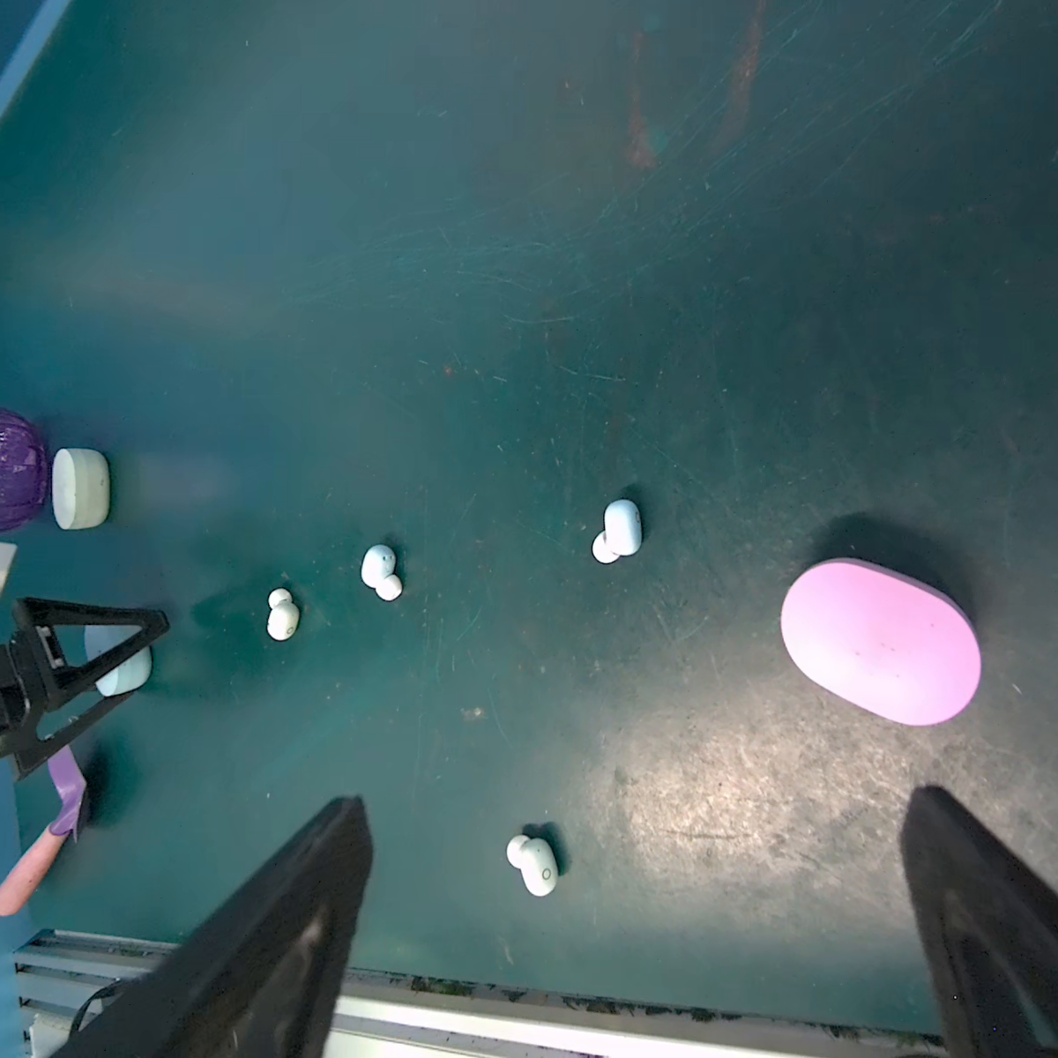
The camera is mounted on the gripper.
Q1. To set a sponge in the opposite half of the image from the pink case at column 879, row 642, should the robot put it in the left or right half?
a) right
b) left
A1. b)

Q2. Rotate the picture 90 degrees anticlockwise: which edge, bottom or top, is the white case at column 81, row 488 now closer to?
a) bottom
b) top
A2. a)

